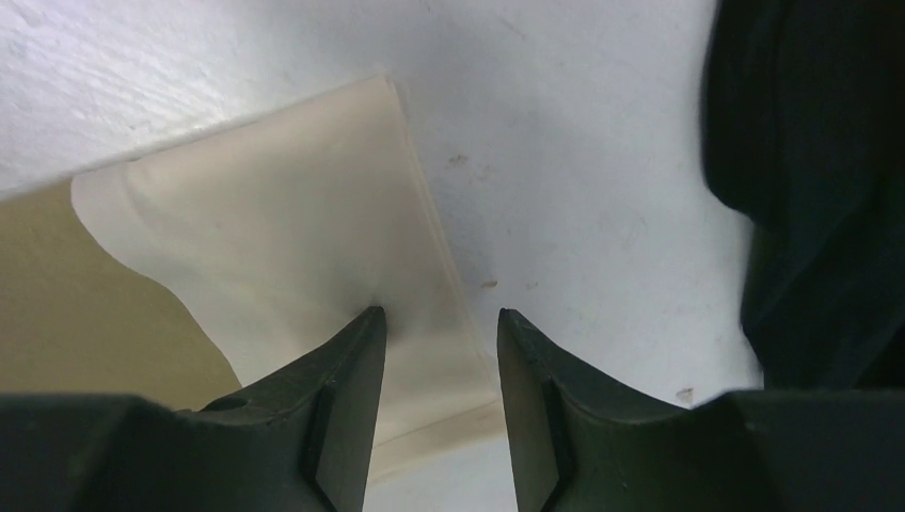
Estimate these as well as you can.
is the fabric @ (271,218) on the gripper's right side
No
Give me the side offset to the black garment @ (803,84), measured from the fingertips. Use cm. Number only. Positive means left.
-9.8
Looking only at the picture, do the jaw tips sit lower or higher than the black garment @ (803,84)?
Lower
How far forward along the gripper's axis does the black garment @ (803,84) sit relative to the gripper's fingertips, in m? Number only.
0.032
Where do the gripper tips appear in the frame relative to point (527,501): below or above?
Above
